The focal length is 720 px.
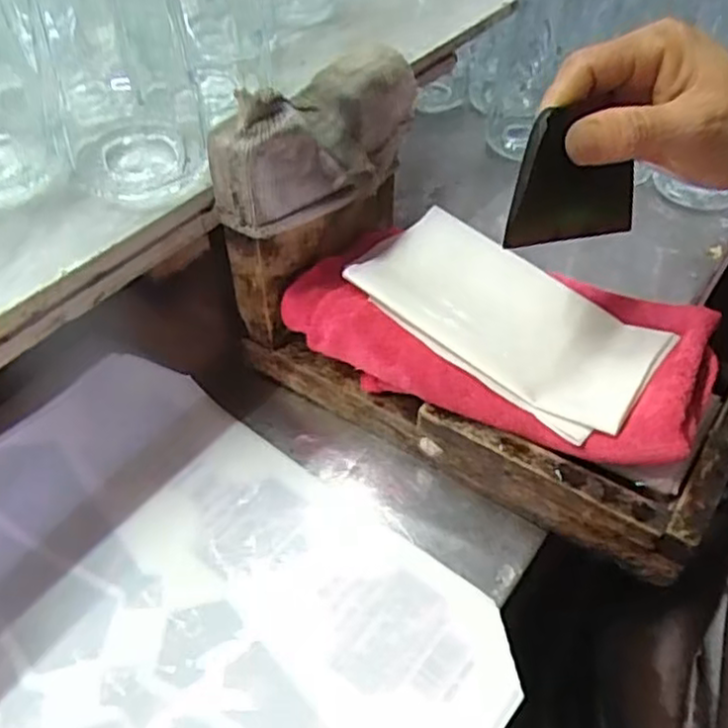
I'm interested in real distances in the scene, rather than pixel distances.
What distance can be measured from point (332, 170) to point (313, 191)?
1.4 centimetres

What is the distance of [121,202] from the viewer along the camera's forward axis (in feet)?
1.044

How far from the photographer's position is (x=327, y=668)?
0.977 ft

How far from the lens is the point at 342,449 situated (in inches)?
14.93

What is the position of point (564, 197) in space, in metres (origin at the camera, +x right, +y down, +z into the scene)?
(0.090, -0.075, 0.322)

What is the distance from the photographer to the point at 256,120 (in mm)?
317

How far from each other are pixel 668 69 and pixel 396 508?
0.234m

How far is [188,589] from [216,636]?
26 millimetres

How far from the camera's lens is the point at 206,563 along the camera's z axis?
0.330m

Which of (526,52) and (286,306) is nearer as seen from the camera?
(286,306)

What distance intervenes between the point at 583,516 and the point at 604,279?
22.6 cm

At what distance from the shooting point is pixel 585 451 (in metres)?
0.317

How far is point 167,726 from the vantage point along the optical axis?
11.09 inches

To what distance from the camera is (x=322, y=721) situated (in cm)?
28.3

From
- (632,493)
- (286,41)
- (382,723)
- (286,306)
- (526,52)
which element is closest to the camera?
(382,723)

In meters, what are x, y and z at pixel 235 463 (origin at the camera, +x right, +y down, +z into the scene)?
(-0.065, 0.051, 0.364)

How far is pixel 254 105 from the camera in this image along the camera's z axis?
31.3 cm

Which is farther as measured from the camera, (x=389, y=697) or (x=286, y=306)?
(x=286, y=306)

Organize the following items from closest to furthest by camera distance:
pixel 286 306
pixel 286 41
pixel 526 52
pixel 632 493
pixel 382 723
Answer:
pixel 382 723
pixel 632 493
pixel 286 306
pixel 286 41
pixel 526 52

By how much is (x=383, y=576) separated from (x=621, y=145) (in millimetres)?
214

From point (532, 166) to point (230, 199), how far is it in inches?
5.29

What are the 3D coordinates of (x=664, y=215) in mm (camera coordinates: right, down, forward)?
(228, -113, 543)

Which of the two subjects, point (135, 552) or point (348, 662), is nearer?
point (348, 662)
